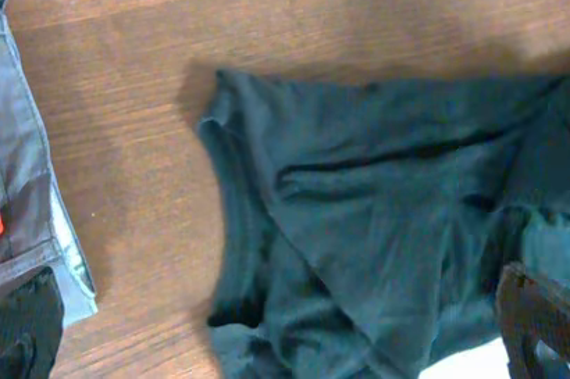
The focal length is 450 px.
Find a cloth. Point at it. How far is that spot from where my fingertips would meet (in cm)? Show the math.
Where the fingertips would meet: pixel (277, 289), depth ~ 9.5 cm
Cloth: pixel (402, 183), depth ~ 38.5 cm
Ahead = object depth - fingertip depth = 38.5 - 9.5 = 29.0 cm
Right of the fingertips ~ 10.3 cm
Down from the fingertips ~ 1.2 cm
Total distance = sqrt(ahead**2 + right**2 + down**2) = sqrt(29.0**2 + 10.3**2 + 1.2**2) = 30.8 cm
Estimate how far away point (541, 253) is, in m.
0.408
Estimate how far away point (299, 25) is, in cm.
39.7
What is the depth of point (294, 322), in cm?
35.1
